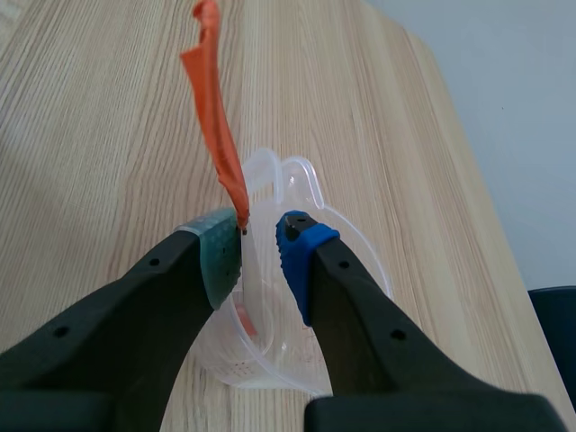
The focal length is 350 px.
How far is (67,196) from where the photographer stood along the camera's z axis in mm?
207

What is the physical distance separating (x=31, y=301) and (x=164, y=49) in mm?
228

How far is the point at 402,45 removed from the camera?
607 millimetres

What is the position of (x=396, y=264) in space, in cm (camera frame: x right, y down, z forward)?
(9.8, 4.8, 33.5)

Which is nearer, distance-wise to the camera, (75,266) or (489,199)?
(75,266)

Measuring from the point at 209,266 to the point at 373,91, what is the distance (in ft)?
1.417

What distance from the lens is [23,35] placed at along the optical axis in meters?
0.239

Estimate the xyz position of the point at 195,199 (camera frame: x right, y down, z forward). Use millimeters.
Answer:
(-70, -11, 253)

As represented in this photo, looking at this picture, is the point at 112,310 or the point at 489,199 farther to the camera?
the point at 489,199

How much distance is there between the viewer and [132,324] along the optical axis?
69 mm

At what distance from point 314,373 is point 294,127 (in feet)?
0.733

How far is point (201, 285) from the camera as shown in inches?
3.79

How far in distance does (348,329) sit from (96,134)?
23.1 cm

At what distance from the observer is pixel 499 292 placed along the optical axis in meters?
0.410

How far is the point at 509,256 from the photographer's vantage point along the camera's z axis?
1.527ft

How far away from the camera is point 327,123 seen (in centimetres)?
38.1

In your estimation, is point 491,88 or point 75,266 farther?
point 491,88
